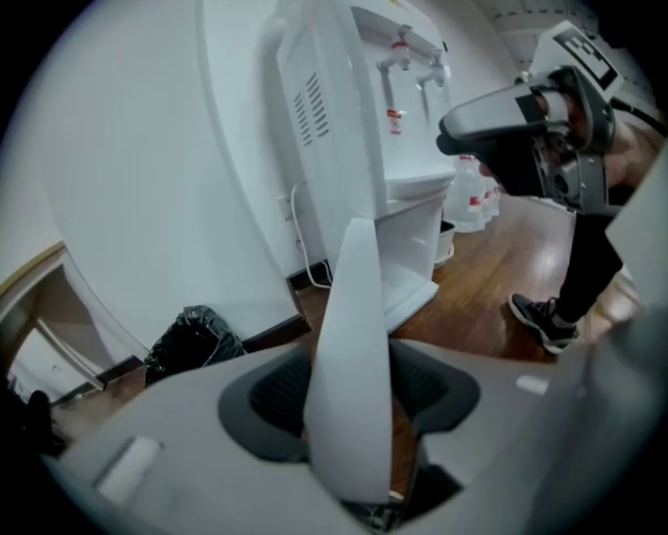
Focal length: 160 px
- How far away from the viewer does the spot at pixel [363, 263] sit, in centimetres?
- 14.6 cm.
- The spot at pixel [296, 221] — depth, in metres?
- 0.591 m.
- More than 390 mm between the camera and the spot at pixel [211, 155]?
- Nope.
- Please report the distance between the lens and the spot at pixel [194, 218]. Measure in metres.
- 0.243 m.
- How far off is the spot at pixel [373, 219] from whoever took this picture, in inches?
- 9.3 in.
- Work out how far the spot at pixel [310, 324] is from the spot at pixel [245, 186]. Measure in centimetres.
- 53.0 cm.
